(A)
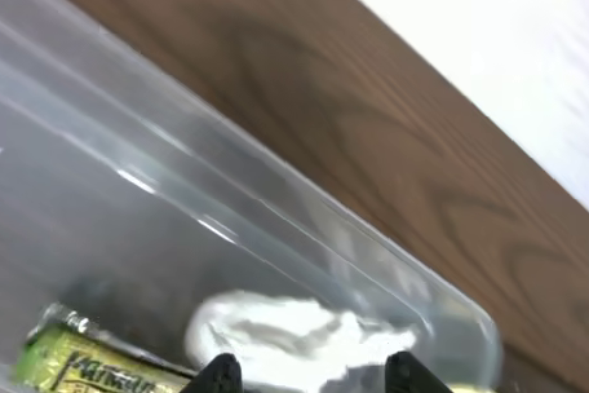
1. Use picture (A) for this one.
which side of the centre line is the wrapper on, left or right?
left
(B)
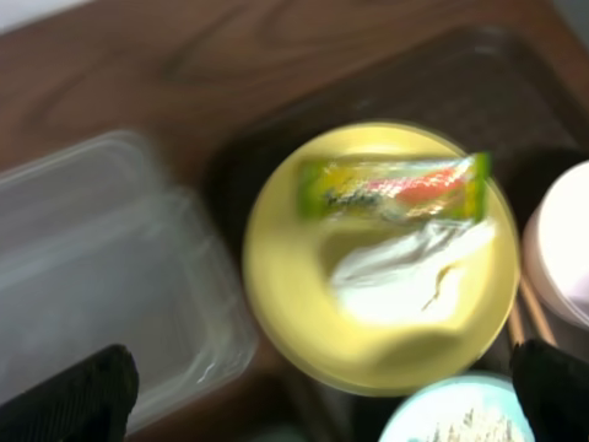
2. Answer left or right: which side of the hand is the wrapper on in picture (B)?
right
